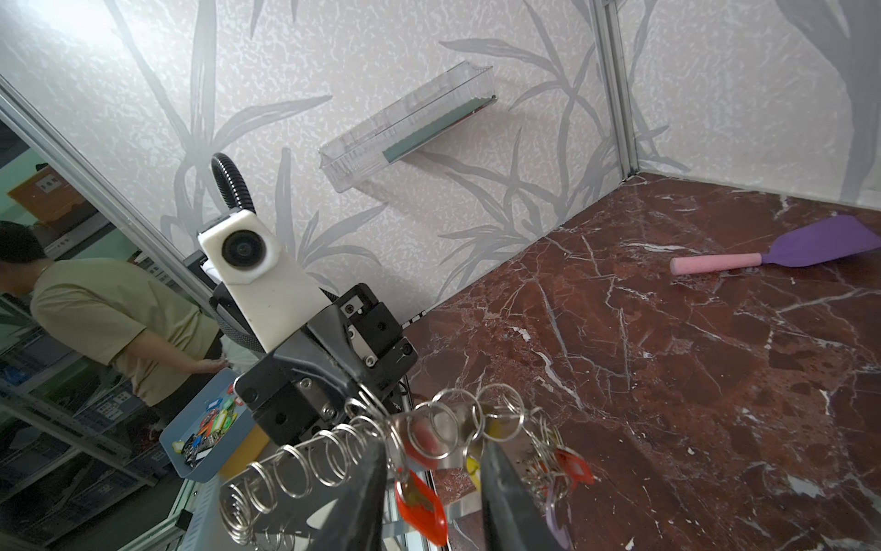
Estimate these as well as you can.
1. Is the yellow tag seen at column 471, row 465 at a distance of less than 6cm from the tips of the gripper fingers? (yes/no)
Yes
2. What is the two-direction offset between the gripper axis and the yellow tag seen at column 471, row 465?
1.8cm right; 3.0cm down
